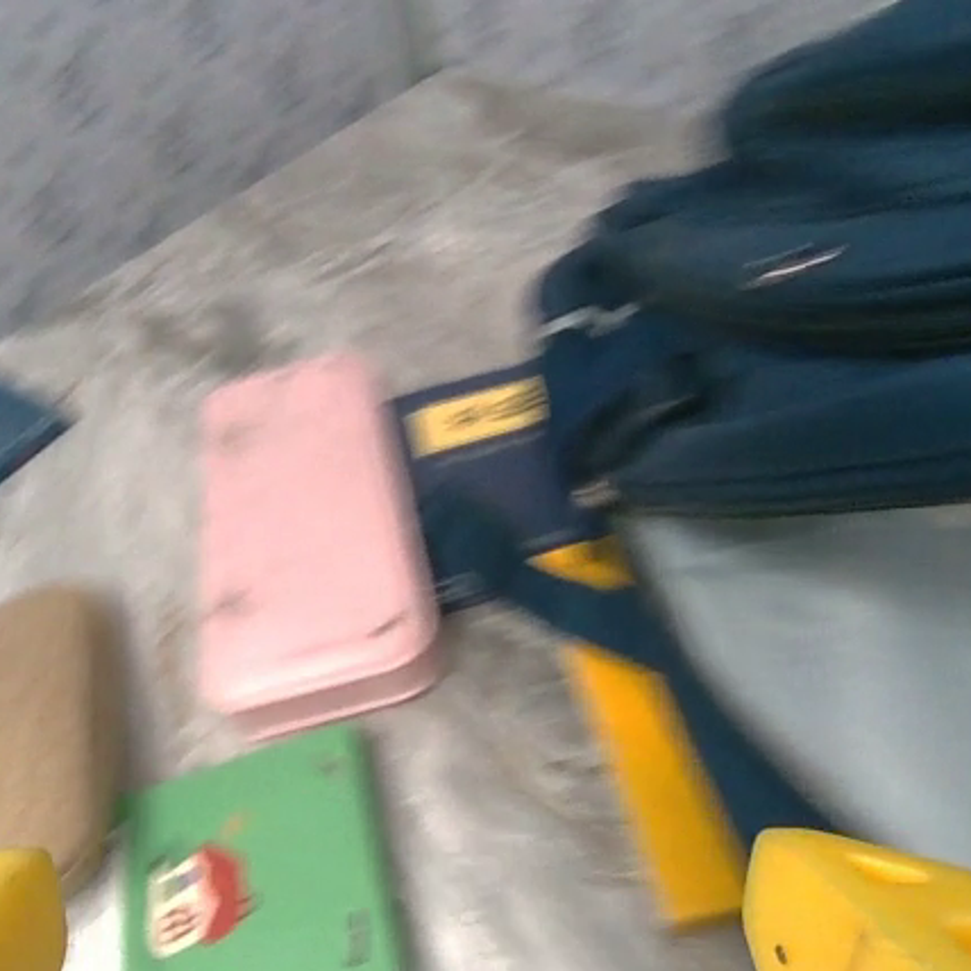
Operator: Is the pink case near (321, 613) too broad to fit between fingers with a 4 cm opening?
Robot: Yes.
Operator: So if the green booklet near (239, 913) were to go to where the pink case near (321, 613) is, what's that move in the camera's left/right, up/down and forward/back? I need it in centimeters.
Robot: 2.2 right, then 9.2 up, then 5.9 forward
